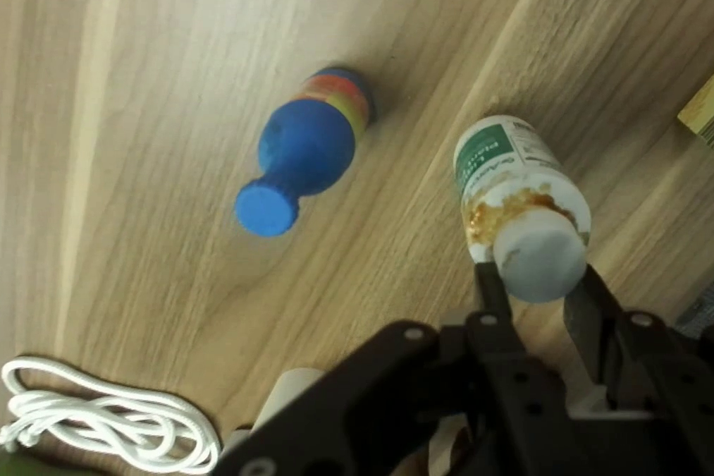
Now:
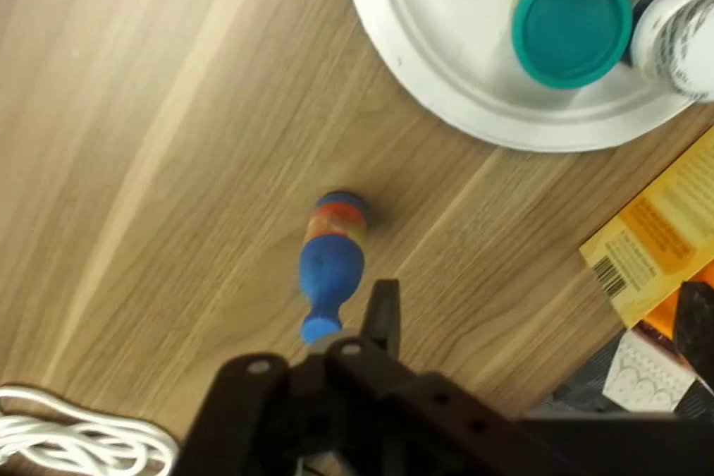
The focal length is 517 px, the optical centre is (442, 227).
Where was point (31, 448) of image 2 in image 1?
[57, 426]
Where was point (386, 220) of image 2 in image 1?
[399, 104]
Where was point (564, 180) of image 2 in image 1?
[644, 7]
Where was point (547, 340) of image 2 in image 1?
[643, 263]
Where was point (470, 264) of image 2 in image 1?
hidden
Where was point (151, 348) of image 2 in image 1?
[157, 303]
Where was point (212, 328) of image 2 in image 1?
[217, 274]
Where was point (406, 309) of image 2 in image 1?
[445, 233]
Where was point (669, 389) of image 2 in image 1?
out of view
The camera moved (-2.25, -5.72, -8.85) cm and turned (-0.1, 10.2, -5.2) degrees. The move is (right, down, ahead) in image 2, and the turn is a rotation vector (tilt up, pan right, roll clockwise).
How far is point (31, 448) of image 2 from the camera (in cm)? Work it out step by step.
Same point in image 1: (57, 426)
Lens distortion: small
Corrected for the turn = (57, 426) rotated by (0.1, -10.2, 5.2) degrees = (-131, 413)
Shift in x = -131 - 31 = -162 px
Pixels from centre = -131 - 442 = -573 px
Depth = (focal length · move right - pixels from centre · move ahead) / shift = (517 · (-2.25) - (-573) · (-8.85)) / (-162) = (-1163.25 - 5071.05) / (-162) = -6234.3 / (-162) = 38.5 cm
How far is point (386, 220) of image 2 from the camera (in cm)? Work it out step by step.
Same point in image 1: (399, 104)
Lens distortion: small
Corrected for the turn = (399, 104) rotated by (0.1, -10.2, 5.2) degrees = (316, 92)
Shift in y = 92 - 220 = -128 px
Pixels from centre = 92 - 227 = -135 px
Depth = (focal length · move down - pixels from centre · move ahead) / shift = (517 · (-5.72) - (-135) · (-8.85)) / (-128) = (-2957.24 - 1194.75) / (-128) = -4151.99 / (-128) = 32.4 cm
